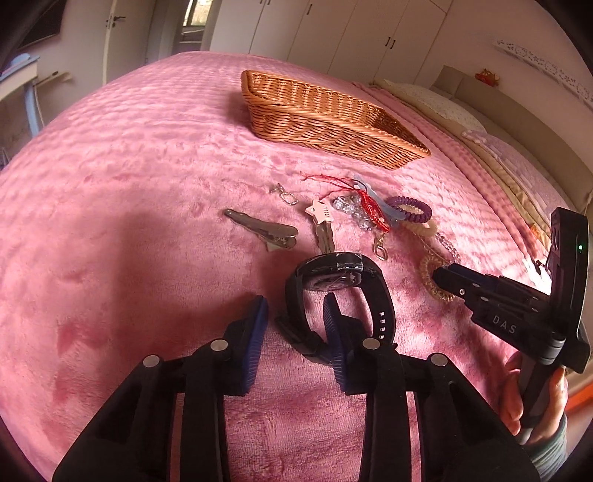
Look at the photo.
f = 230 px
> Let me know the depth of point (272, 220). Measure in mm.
About 170 mm.
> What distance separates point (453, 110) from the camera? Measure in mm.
About 869 mm.
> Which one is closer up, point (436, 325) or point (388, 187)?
Point (436, 325).
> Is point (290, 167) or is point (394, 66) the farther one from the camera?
Point (394, 66).
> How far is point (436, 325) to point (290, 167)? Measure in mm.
About 206 mm.
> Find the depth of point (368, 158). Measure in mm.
About 305 mm.
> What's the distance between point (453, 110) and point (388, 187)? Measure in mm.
About 1163 mm.
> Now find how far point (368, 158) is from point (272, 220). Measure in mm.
About 213 mm.
